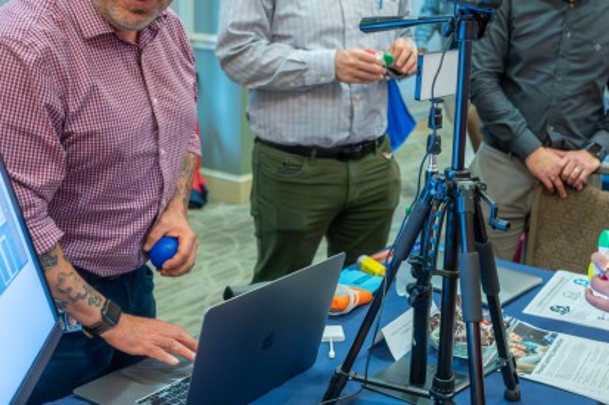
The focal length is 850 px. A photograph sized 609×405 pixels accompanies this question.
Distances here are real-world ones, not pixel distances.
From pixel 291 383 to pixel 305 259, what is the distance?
3.69 feet

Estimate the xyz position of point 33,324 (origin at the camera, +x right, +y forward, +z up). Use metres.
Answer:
(-0.33, 1.07, -0.15)

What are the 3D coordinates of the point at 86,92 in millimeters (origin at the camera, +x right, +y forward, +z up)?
(-365, 1461, 186)

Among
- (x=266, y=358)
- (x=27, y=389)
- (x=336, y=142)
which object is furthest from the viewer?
(x=336, y=142)

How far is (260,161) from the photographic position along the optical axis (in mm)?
2459

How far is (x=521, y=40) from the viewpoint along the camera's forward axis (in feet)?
8.19

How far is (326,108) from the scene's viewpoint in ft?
7.70

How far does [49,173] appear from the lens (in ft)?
4.64

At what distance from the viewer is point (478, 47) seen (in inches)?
101

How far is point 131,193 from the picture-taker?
5.18 ft

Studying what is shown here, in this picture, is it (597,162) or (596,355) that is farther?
(597,162)

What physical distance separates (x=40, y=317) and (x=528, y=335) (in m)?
0.88

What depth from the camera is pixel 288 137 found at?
7.81ft

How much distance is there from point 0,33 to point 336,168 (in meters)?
1.18

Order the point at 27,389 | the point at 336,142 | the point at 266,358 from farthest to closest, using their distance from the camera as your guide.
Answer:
1. the point at 336,142
2. the point at 266,358
3. the point at 27,389

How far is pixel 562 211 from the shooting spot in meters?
2.29

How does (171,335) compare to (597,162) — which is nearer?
(171,335)

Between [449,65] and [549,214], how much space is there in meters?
1.24

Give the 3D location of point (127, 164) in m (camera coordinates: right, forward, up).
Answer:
(-0.32, 1.55, 0.07)

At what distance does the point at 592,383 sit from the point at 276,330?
54cm

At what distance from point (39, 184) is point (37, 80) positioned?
0.17 metres

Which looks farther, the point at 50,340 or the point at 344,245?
the point at 344,245

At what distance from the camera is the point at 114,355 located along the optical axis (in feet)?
5.26
